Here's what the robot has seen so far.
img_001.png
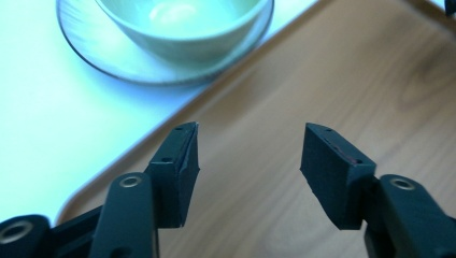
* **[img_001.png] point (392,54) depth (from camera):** 0.221 m
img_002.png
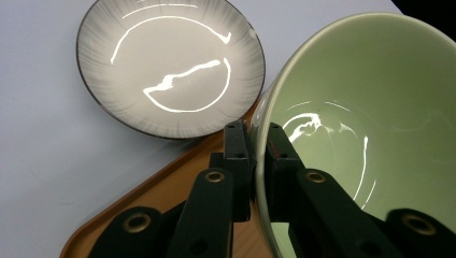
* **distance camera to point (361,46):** 0.127 m
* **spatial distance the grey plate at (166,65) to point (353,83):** 0.180 m
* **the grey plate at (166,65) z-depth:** 0.250 m
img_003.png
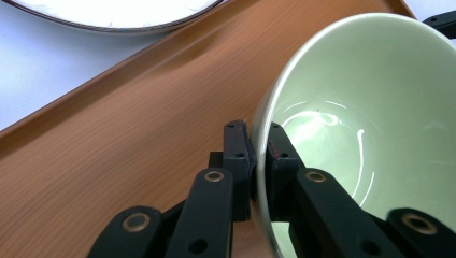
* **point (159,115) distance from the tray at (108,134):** 0.032 m
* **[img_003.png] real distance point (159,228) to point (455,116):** 0.160 m
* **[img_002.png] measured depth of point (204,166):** 0.232 m
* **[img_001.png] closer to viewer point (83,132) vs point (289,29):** point (83,132)
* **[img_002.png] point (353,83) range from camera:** 0.163 m
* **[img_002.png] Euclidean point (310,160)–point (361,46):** 0.082 m
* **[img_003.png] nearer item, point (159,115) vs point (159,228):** point (159,228)
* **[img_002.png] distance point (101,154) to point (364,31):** 0.219 m
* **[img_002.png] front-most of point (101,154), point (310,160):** point (310,160)
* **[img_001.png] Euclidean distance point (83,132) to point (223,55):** 0.132 m
